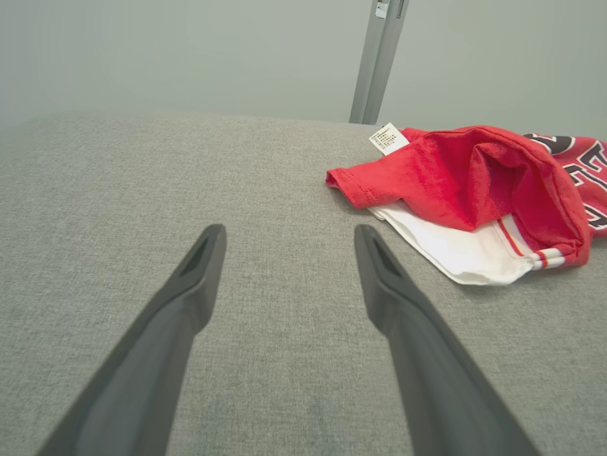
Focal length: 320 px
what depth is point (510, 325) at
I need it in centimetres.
Point (510, 325) sits about 20.5 cm away.

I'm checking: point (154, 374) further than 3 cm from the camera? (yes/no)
Yes

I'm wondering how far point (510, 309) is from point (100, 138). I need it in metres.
It's about 0.402 m.

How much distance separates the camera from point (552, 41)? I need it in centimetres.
The camera is 69.6 cm from point (552, 41).

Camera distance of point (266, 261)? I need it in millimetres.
Somewhere near 218 mm.

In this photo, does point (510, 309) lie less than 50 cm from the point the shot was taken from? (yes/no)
Yes

